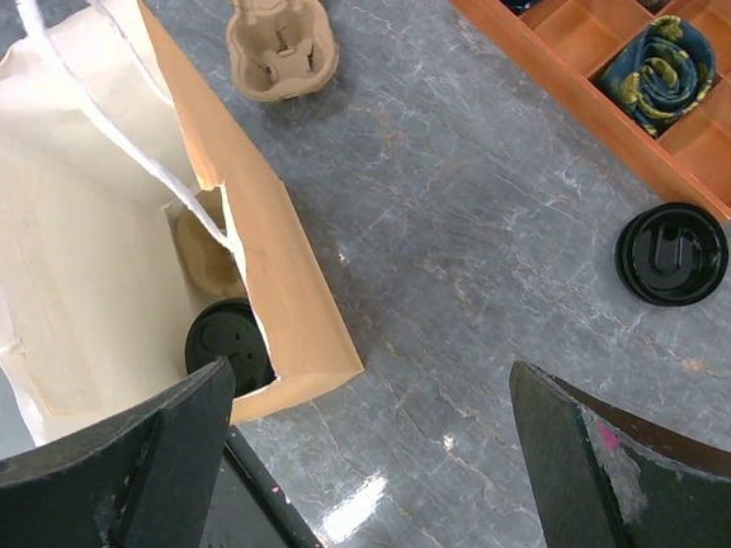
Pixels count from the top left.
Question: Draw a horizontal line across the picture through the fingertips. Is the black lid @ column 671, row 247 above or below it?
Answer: Above.

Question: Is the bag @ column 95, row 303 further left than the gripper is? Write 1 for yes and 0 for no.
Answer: 1

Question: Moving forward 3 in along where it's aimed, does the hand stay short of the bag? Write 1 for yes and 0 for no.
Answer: 1

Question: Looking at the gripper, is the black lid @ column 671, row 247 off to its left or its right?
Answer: Right.

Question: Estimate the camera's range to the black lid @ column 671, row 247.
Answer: 17.3 in.

